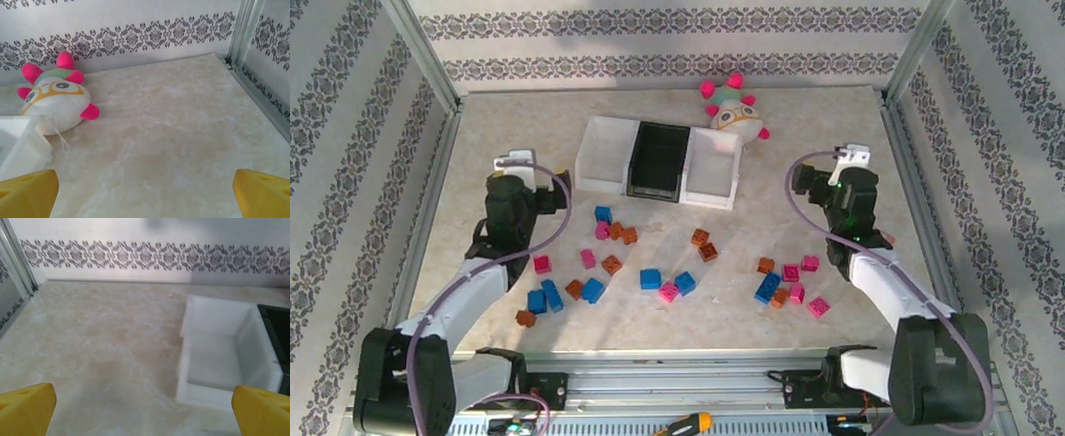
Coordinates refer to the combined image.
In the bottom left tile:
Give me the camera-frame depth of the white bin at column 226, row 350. approx. 33.5 cm
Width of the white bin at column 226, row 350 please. approx. 12.3 cm
